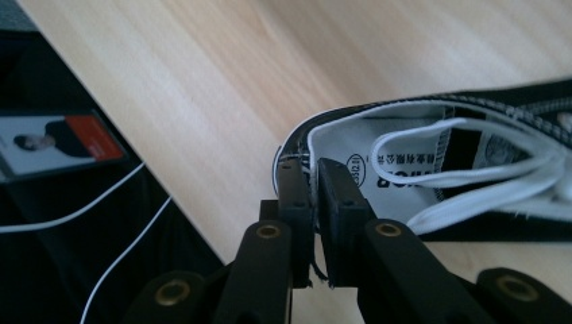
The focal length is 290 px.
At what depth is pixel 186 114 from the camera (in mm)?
203

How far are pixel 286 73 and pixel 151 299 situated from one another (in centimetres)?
16.4

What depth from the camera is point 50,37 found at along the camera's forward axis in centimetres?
22.3

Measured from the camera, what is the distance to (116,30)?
0.213 metres

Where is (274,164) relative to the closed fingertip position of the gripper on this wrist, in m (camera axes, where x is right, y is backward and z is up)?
(-0.016, -0.074, 0.005)

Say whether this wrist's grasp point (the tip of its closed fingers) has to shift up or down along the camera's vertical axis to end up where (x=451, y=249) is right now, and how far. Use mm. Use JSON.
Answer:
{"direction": "down", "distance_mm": 46}

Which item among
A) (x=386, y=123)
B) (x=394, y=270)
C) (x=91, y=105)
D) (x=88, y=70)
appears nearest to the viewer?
(x=394, y=270)

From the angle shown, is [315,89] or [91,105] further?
[91,105]

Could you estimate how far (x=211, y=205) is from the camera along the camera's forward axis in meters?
0.199

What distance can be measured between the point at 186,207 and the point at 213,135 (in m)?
0.053

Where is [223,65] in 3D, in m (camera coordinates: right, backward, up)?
(-0.042, -0.199, 0.065)

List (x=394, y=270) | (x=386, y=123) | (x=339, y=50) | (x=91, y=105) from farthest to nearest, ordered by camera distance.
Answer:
(x=91, y=105) > (x=339, y=50) > (x=386, y=123) > (x=394, y=270)

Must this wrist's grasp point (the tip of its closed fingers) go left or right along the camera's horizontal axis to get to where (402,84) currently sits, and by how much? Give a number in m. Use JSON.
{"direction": "right", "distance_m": 0.064}

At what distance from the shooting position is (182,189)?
20.3 cm

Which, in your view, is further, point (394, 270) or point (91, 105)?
point (91, 105)

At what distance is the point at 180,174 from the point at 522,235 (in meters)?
0.212

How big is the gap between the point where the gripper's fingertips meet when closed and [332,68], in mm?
103

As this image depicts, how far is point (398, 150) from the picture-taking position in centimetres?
16.0

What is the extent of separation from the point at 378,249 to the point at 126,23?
0.768ft

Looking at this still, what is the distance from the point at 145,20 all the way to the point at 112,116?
0.073 meters

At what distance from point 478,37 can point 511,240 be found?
0.122 m

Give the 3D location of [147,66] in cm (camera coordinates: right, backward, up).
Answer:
(-9.8, -20.8, 6.8)

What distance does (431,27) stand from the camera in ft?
0.587

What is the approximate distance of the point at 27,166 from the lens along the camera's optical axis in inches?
8.64

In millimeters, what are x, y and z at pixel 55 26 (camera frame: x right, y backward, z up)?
(-175, -222, 103)

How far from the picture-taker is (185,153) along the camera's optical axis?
203 millimetres

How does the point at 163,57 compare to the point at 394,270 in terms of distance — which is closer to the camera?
the point at 394,270
